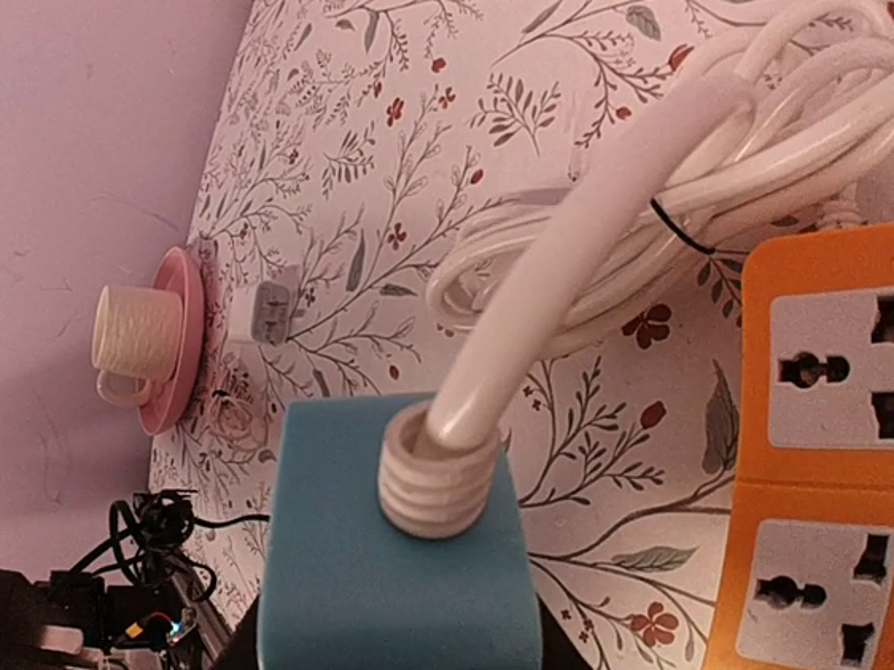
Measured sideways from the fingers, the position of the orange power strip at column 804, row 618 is 3 in to the right.
